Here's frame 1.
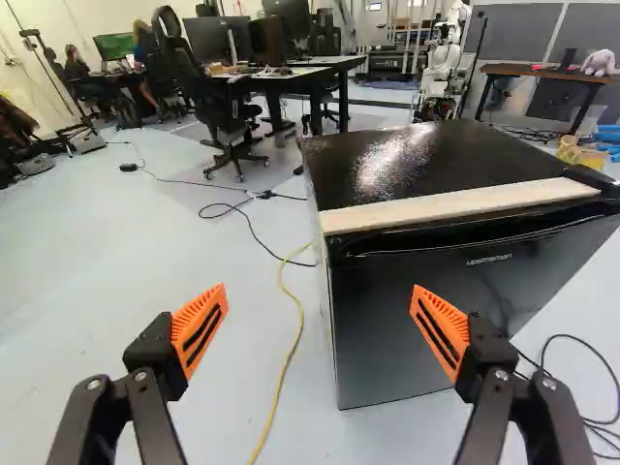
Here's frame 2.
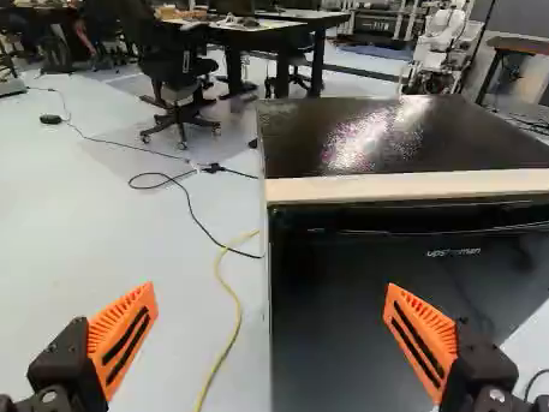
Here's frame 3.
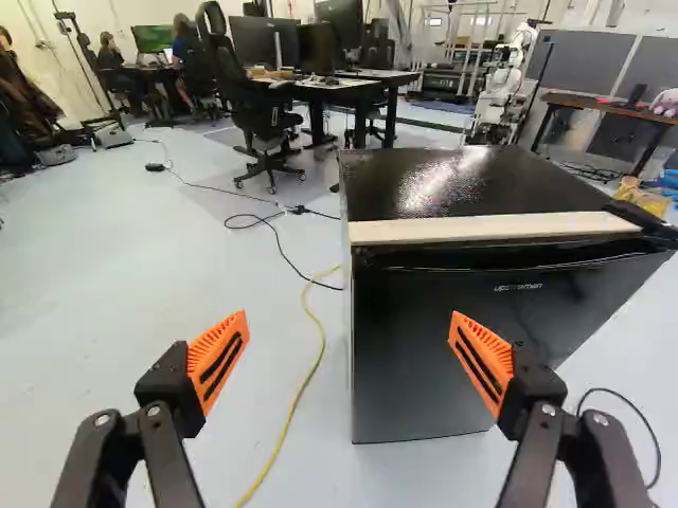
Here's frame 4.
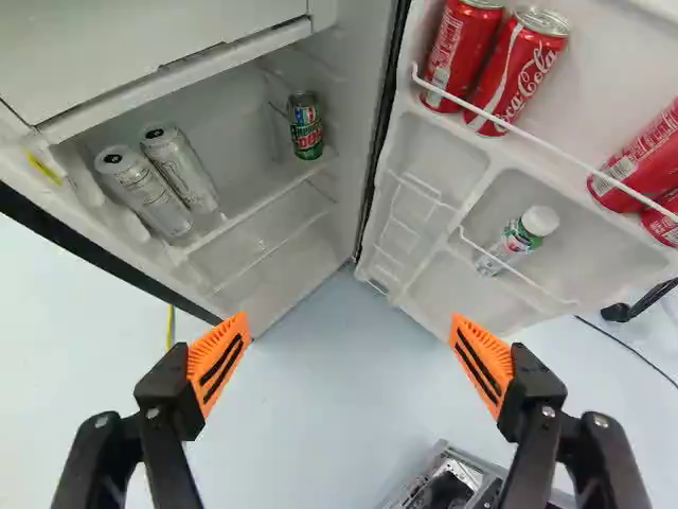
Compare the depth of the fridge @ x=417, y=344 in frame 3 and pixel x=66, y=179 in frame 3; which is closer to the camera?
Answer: It's the fridge @ x=417, y=344 in frame 3.
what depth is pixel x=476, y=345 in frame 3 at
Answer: I'd estimate 0.144 metres.
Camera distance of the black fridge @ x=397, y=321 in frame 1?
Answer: About 0.414 metres.
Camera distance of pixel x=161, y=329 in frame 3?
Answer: Approximately 1.135 metres.
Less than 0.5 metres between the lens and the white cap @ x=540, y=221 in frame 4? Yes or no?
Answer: yes
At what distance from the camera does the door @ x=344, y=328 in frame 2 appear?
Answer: Maybe 0.447 metres.
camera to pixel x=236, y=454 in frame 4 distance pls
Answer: I'd say 0.616 metres.
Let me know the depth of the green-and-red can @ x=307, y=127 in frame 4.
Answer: Around 0.484 metres.
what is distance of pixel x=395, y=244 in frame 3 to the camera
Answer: Depth: 0.327 metres.
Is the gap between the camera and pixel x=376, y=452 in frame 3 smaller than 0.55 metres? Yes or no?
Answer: no
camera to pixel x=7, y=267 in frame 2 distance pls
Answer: I'd say 1.251 metres.
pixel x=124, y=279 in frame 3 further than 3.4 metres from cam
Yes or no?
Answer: no
